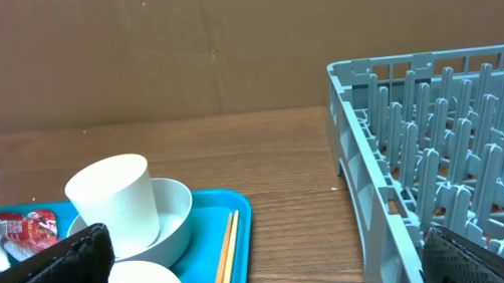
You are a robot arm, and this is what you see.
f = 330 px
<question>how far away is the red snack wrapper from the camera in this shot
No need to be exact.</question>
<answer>approx. 34 centimeters</answer>
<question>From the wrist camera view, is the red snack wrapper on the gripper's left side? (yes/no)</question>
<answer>yes</answer>
